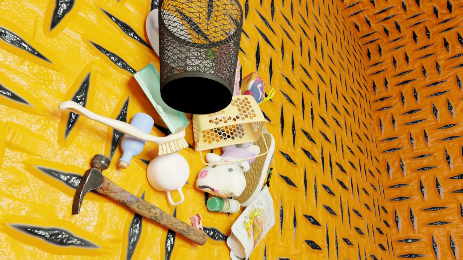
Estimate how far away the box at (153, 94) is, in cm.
80.6
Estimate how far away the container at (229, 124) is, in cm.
87.9
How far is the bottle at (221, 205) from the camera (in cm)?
91.1
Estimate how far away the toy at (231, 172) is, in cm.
91.1
